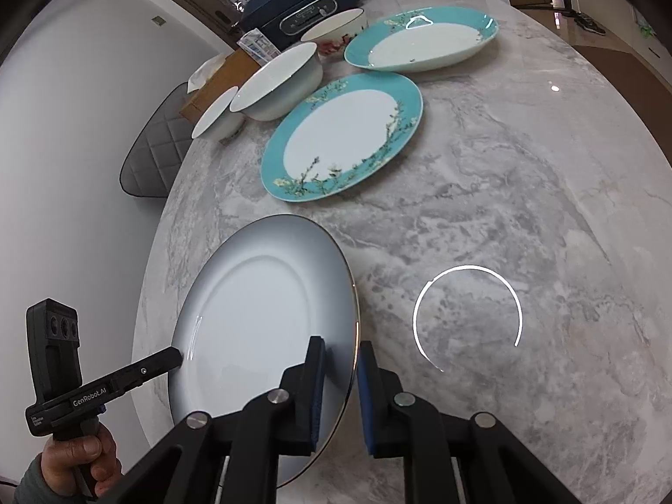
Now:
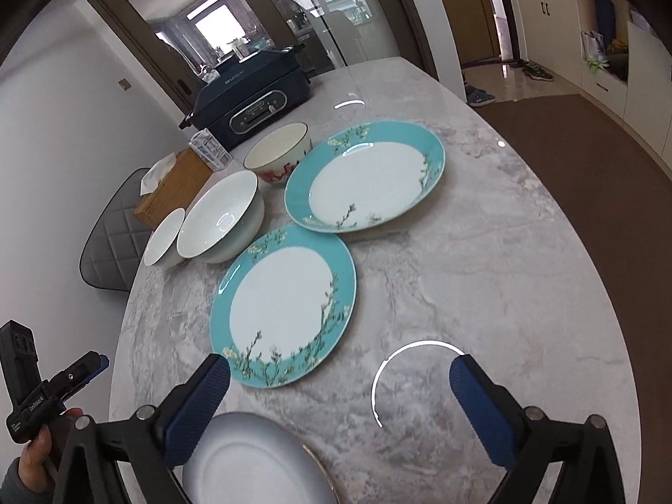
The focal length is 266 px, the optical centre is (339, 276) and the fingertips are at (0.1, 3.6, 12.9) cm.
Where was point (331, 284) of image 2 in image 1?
[396, 108]
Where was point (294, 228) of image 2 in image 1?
[355, 77]
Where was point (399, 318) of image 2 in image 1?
[468, 131]
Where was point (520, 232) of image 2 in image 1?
[575, 87]
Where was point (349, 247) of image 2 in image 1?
[414, 82]
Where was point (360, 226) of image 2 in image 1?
[424, 65]
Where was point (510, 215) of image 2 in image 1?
[564, 75]
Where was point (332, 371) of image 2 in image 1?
[399, 178]
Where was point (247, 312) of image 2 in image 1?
[303, 146]
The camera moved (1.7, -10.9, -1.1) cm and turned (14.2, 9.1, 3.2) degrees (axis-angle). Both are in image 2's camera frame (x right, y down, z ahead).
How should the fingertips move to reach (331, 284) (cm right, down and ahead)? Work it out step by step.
In image 1: (396, 108)
Lens distortion: too large to triangulate
Estimated depth: about 25.7 cm
Right of the camera = (x - centre x) * depth / focal length = (331 - 339) * 25.7 / 266 = -0.8 cm
Down from the camera = (y - centre y) * depth / focal length = (284 - 276) * 25.7 / 266 = 0.8 cm
From the fingertips = (right, down, depth) - fingertips = (-0.8, 0.8, 25.7) - (0.1, 3.6, 12.9) = (-0.9, -2.8, 12.8) cm
Would closing now pinch that exact spot? no
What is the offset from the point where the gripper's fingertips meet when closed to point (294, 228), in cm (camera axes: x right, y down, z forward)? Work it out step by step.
In image 1: (355, 77)
Lens distortion: too large to triangulate
Estimated depth: about 31.4 cm
Right of the camera: about -5.4 cm
Down from the camera: about -5.9 cm
From the fingertips = (right, down, depth) - fingertips = (-5.4, -5.9, 31.4) - (0.1, 3.6, 12.9) = (-5.5, -9.5, 18.5) cm
Would closing now pinch that exact spot? no
